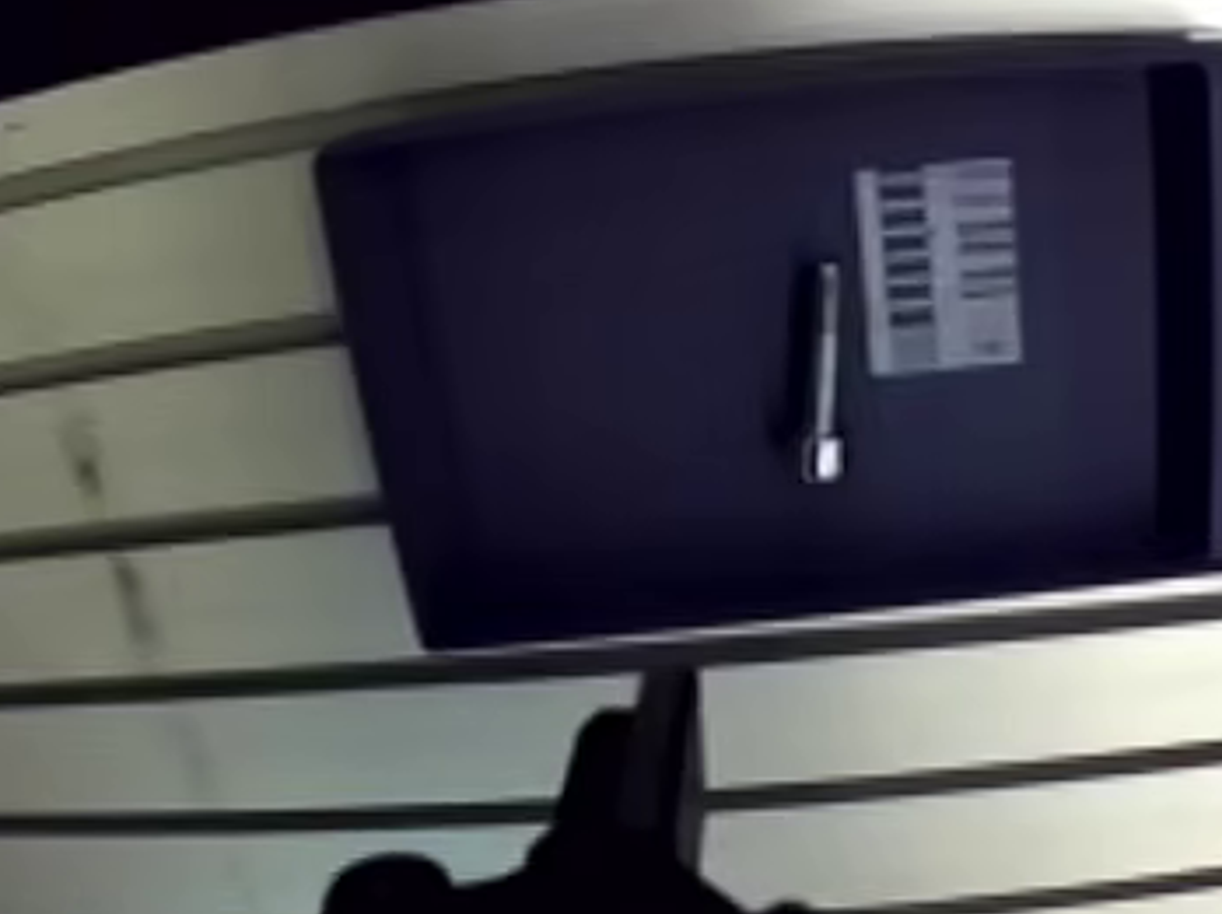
width of the white printed label near (x=940, y=264) in scene (cm) = 3.7
3D distance between the white printed label near (x=940, y=264) and the dark tray near (x=547, y=464) (cm) = 10.6
